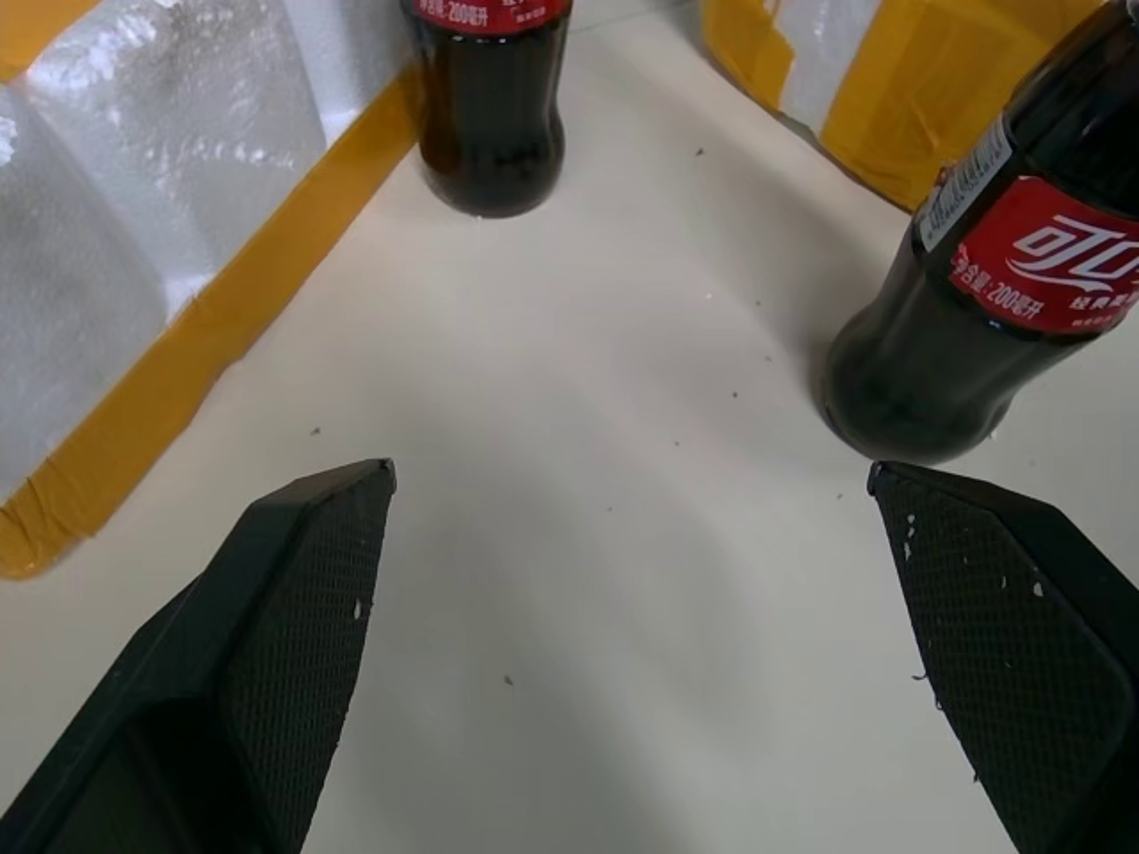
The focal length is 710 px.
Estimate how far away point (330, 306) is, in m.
0.240
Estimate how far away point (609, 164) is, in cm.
28.0
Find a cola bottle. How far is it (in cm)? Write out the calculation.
Location: (492, 137)
Edge pixels: (422, 108), (556, 108)
Size in pixels = 556 - 422 = 134 px
Real size ~ 4.6 cm
Distance from the camera = focal length * real size / size in pixels = 710 * 4.6 / 134 = 24.4 cm
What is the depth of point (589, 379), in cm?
23.2
